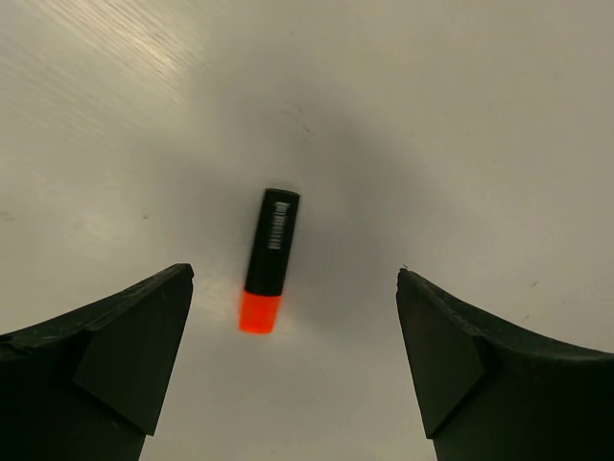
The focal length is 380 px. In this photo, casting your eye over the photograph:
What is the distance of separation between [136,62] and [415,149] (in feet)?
0.60

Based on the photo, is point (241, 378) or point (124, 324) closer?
point (124, 324)

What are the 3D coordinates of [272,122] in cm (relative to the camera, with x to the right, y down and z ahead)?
(-2.1, -6.9, 23.3)

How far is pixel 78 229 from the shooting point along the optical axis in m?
0.23

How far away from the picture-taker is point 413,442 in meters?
0.38

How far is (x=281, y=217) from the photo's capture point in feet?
0.80

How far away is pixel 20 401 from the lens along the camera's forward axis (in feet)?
0.20

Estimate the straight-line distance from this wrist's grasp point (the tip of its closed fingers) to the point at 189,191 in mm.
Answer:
119

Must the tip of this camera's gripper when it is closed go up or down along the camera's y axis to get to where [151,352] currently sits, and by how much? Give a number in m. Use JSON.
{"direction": "down", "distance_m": 0.019}

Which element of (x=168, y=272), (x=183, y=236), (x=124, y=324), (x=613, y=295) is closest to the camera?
(x=124, y=324)

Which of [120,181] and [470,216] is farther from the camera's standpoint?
[470,216]

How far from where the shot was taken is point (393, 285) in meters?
0.30

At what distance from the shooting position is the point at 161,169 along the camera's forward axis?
229 mm

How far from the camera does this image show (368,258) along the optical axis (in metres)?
0.28

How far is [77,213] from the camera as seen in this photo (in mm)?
227

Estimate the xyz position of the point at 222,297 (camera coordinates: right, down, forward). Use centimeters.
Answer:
(-6.1, 4.5, 26.9)

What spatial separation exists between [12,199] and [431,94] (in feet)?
0.87

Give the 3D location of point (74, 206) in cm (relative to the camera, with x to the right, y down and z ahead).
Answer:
(-14.0, -1.7, 22.5)

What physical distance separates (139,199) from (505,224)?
0.898 feet

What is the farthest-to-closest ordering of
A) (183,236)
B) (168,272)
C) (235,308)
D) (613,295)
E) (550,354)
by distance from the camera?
1. (613,295)
2. (235,308)
3. (183,236)
4. (168,272)
5. (550,354)

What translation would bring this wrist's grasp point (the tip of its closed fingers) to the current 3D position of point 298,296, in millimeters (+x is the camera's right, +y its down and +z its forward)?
(0, 30, 134)

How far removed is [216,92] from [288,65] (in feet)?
0.15

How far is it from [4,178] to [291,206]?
0.17 metres

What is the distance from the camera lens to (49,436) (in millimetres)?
72

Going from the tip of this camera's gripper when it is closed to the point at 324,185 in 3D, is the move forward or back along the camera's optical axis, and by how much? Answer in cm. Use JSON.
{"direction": "forward", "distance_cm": 10.7}

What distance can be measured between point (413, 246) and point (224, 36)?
194 mm
